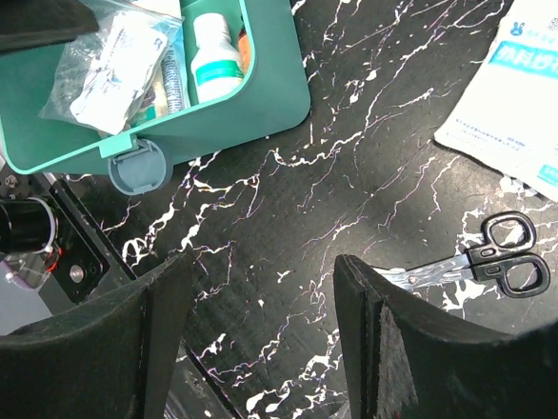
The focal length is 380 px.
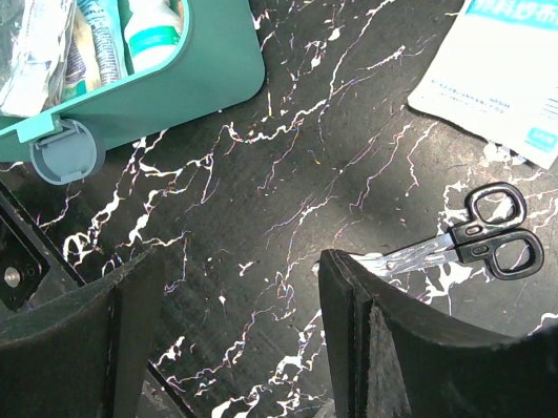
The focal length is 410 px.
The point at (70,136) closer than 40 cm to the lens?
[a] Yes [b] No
a
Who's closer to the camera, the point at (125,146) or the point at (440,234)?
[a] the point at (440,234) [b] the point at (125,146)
a
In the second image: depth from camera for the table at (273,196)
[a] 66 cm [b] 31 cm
b
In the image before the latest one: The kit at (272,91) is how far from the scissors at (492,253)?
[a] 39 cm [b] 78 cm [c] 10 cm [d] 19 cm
d
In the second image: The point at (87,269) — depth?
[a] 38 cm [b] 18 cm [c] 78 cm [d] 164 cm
a
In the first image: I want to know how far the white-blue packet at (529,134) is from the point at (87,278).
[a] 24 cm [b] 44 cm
b
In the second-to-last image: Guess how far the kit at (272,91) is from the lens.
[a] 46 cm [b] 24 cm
b
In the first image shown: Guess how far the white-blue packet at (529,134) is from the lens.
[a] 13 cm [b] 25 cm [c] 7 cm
b
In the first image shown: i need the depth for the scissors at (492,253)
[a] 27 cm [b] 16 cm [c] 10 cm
a
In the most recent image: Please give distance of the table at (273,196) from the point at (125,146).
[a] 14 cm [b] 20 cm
a
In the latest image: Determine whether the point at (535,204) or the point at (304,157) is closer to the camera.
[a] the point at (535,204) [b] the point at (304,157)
a
